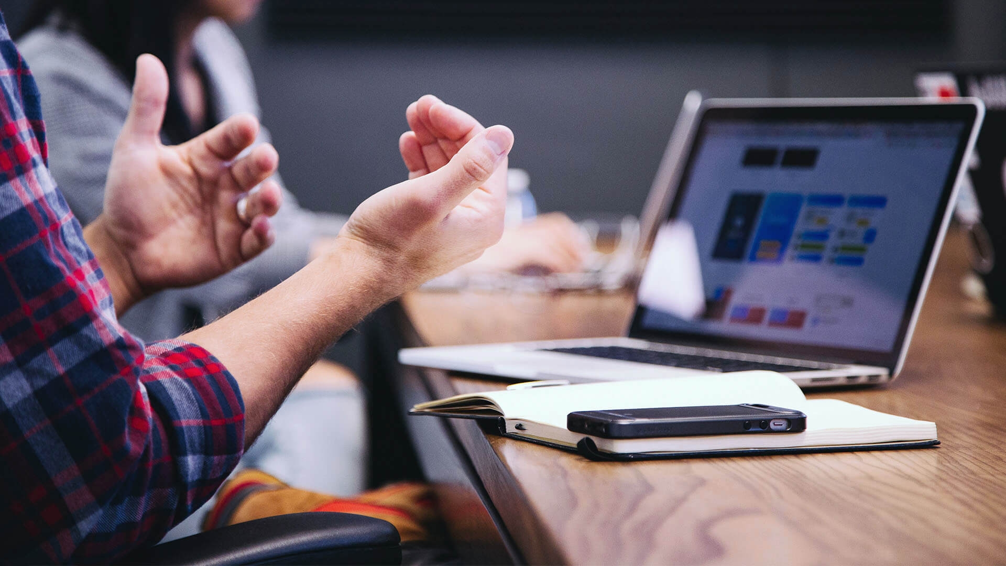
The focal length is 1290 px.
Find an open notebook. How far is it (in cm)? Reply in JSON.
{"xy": [684, 392], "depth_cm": 68.9}
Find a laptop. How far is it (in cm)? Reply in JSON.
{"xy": [777, 248], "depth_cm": 93.3}
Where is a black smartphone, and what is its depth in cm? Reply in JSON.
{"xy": [687, 420], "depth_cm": 64.6}
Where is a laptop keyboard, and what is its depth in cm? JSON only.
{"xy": [679, 360], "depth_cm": 88.8}
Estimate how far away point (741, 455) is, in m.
0.656
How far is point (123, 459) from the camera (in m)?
0.640
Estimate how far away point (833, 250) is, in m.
0.902
